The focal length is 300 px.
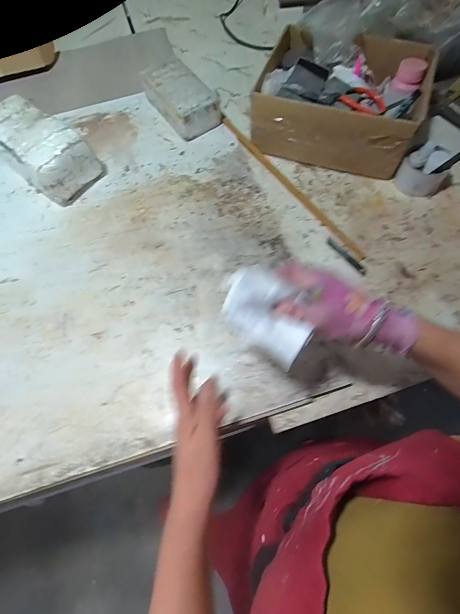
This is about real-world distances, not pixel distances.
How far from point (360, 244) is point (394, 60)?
483mm

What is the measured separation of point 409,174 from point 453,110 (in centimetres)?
25.1

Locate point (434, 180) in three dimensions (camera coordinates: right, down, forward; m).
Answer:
(0.392, -0.241, 0.587)

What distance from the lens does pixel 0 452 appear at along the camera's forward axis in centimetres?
45.4

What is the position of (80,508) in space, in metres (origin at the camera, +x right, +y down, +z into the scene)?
(-0.596, 0.800, 1.200)

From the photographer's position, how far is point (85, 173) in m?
0.644

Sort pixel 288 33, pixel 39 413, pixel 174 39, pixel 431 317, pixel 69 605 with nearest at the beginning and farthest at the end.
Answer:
pixel 39 413 < pixel 431 317 < pixel 288 33 < pixel 174 39 < pixel 69 605

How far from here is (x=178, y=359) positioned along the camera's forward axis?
1.172ft

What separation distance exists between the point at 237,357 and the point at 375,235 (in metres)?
0.359

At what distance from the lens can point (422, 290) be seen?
0.534m

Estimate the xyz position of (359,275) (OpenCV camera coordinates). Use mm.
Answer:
(236, -57, 560)

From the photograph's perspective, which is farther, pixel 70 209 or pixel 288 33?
pixel 288 33

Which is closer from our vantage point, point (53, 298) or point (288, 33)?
point (53, 298)

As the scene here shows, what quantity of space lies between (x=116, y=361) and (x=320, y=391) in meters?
0.328

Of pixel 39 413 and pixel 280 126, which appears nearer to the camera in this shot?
pixel 39 413

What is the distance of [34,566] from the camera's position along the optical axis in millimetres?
1175

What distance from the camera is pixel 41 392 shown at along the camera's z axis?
0.483 m

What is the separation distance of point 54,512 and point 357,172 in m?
1.579

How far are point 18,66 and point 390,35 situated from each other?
3.176 ft

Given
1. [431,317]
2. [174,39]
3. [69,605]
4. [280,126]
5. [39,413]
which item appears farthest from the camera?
[69,605]

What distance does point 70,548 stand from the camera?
3.879 feet

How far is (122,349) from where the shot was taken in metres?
0.506

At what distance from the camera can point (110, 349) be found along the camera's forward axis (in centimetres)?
50.8
